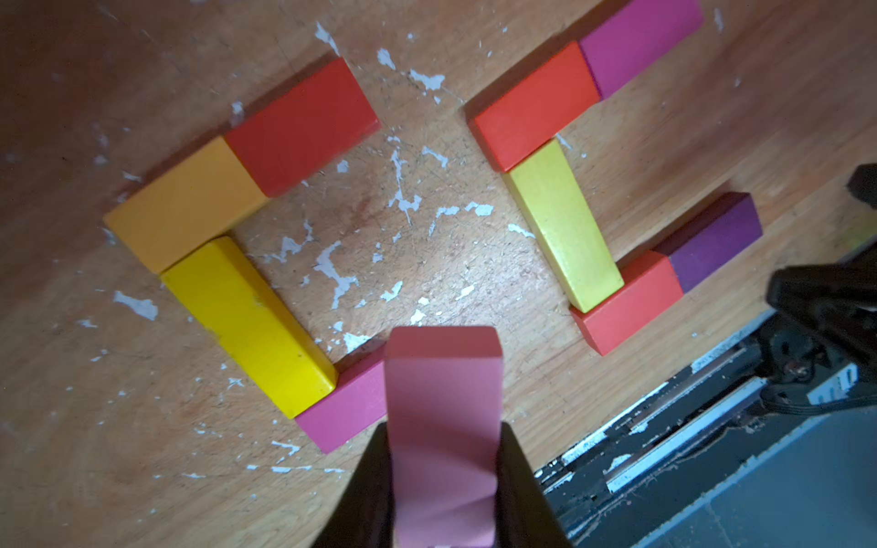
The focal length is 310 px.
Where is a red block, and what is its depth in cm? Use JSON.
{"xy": [321, 118], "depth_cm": 13.3}
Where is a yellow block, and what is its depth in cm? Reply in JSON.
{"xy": [214, 280], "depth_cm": 14.2}
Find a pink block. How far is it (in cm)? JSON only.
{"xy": [443, 371], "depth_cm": 7.3}
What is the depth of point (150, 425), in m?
0.166
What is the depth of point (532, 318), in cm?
18.8
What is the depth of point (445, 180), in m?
0.161
